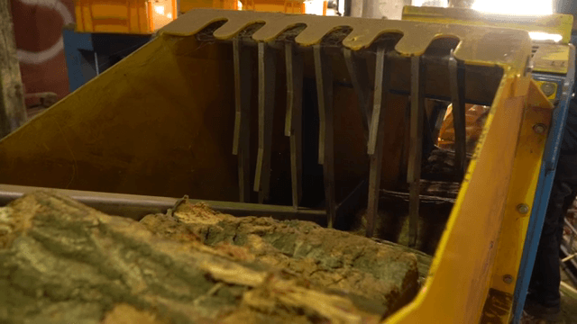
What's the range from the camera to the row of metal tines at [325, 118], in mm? 2487 millimeters
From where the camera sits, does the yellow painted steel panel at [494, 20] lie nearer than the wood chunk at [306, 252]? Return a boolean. false
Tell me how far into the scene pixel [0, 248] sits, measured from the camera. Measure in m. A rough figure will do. 1.50 meters
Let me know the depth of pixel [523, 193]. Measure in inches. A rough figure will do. 90 inches
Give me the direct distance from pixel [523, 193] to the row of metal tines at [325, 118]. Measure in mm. 694 millimeters
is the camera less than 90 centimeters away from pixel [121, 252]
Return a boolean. false
